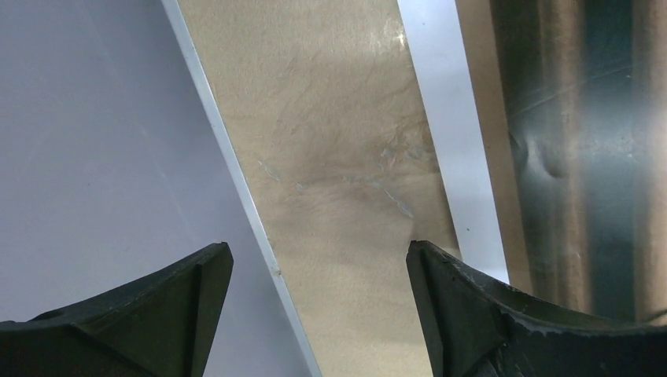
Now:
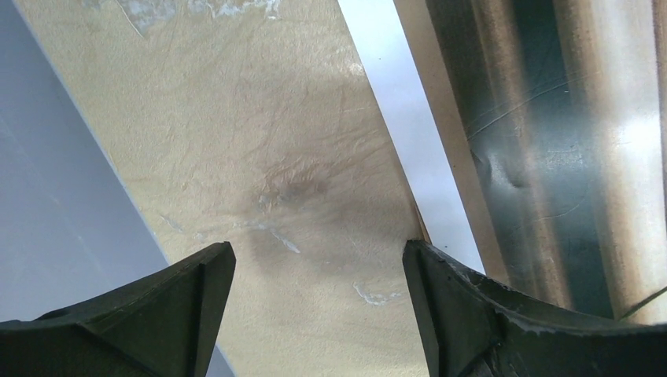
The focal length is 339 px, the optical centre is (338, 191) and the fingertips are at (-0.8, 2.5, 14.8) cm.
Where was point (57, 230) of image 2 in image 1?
[143, 164]
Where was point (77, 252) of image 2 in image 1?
[160, 190]
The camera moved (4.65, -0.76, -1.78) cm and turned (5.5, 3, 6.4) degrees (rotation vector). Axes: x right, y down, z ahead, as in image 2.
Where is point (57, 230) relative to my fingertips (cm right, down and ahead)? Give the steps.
Same point in image 1: (143, 164)
Lens distortion: small
Corrected for the turn = (143, 164) rotated by (-5.5, -3, -6.4) degrees = (119, 220)
Shift in x = 119 - 57 = 62 px
Pixels from centre = 119 - 338 = -219 px
Depth = (focal length * move right - pixels from centre * move ahead) / shift = (339 * 4.65 - (-219) * (-1.78)) / 62 = (1576.35 - 389.82) / 62 = 1186.53 / 62 = 19.1 cm
Right of the camera ~ -16.1 cm
Down from the camera ~ 2.2 cm
From the fingertips = (right, down, depth) - fingertips = (-16.1, 2.2, 19.1) - (-0.8, 2.5, 14.8) = (-15.3, -0.3, 4.3) cm
Is that point where the fingertips would close? no
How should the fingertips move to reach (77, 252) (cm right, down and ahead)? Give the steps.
Same point in image 1: (160, 190)
Lens distortion: small
Corrected for the turn = (160, 190) rotated by (-5.5, -3, -6.4) degrees = (138, 245)
Shift in x = 138 - 77 = 61 px
Pixels from centre = 138 - 338 = -200 px
Depth = (focal length * move right - pixels from centre * move ahead) / shift = (339 * 4.65 - (-200) * (-1.78)) / 61 = (1576.35 - 356) / 61 = 1220.35 / 61 = 20.0 cm
Right of the camera ~ -15.6 cm
Down from the camera ~ 3.6 cm
From the fingertips = (right, down, depth) - fingertips = (-15.6, 3.6, 20.0) - (-0.8, 2.5, 14.8) = (-14.8, 1.1, 5.2) cm
Is that point where the fingertips would close? no
